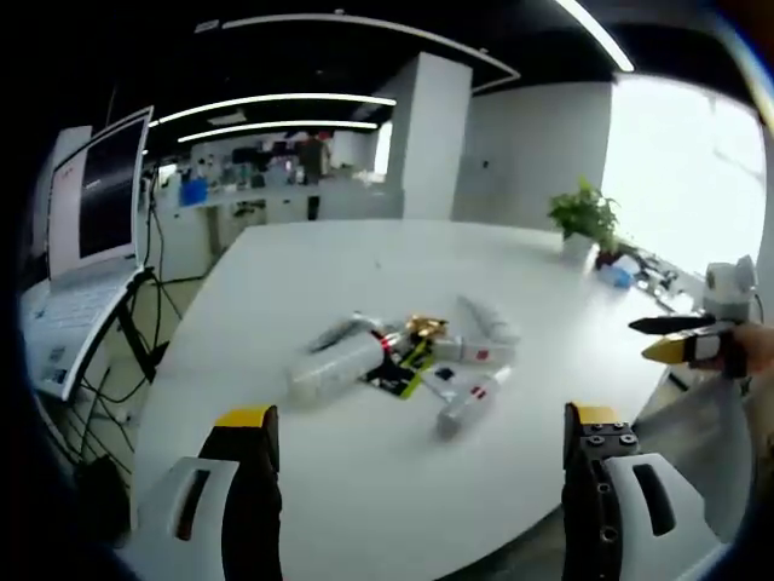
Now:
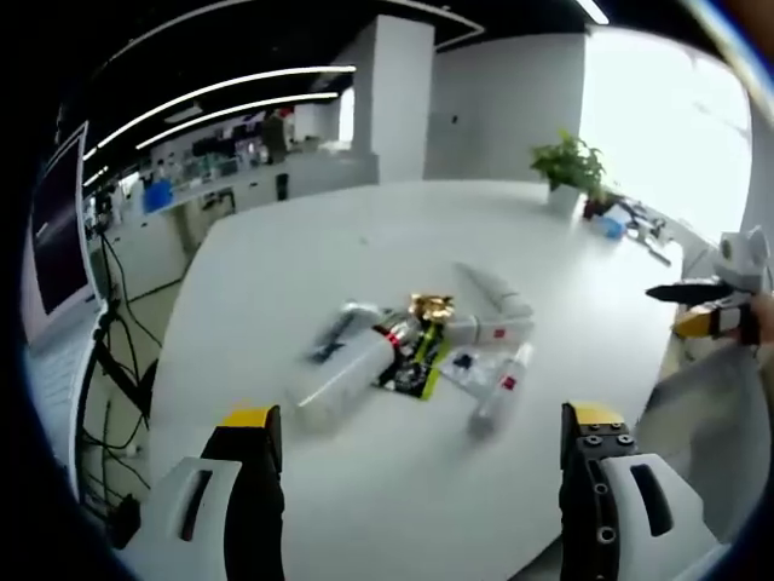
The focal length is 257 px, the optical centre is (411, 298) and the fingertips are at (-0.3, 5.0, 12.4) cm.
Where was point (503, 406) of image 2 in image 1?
[472, 412]
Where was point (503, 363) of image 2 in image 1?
[481, 379]
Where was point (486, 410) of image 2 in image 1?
[456, 414]
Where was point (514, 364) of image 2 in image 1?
[491, 381]
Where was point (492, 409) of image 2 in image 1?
[462, 414]
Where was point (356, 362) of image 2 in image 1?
[349, 356]
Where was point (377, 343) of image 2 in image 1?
[371, 344]
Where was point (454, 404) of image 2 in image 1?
[429, 406]
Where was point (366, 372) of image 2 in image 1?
[356, 366]
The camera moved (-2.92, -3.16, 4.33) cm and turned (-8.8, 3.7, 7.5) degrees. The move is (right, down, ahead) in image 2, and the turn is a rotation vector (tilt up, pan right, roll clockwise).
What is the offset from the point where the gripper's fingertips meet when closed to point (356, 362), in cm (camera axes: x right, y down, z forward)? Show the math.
In image 1: (349, 356)
Lens distortion: small
With the camera's turn undone = (349, 356) rotated by (8.8, -3.7, -7.5) degrees = (338, 325)
Shift in y = 325 - 362 = -37 px
Pixels from centre = 325 - 298 = 27 px
Depth = (focal length · move down - pixels from centre · move ahead) / shift = (257 · (-3.16) - 27 · 4.33) / (-37) = (-812.12 - 116.91) / (-37) = -929.03 / (-37) = 25.1 cm
Right of the camera ≈ -5.6 cm
Down from the camera ≈ 6.5 cm
From the fingertips = (right, down, depth) - fingertips = (-5.6, 6.5, 25.1) - (-0.3, 5.0, 12.4) = (-5.3, 1.5, 12.7) cm
If I closed now, would that point be between the fingertips? no
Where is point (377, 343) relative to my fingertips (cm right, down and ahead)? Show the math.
In image 1: (371, 344)
Lens distortion: small
With the camera's turn undone = (371, 344) rotated by (8.8, -3.7, -7.5) degrees = (358, 310)
Shift in y = 310 - 343 = -33 px
Pixels from centre = 310 - 298 = 12 px
Depth = (focal length · move down - pixels from centre · move ahead) / shift = (257 · (-3.16) - 12 · 4.33) / (-33) = (-812.12 - 51.96) / (-33) = -864.08 / (-33) = 26.2 cm
Right of the camera = (x - centre x) · depth / focal length = (377 - 411) · 26.2 / 257 = -3.5 cm
Down from the camera = (y - centre y) · depth / focal length = (343 - 298) · 26.2 / 257 = 4.6 cm
From the fingertips = (right, down, depth) - fingertips = (-3.5, 4.6, 26.2) - (-0.3, 5.0, 12.4) = (-3.2, -0.4, 13.8) cm
If I closed now, would that point be between the fingertips? no
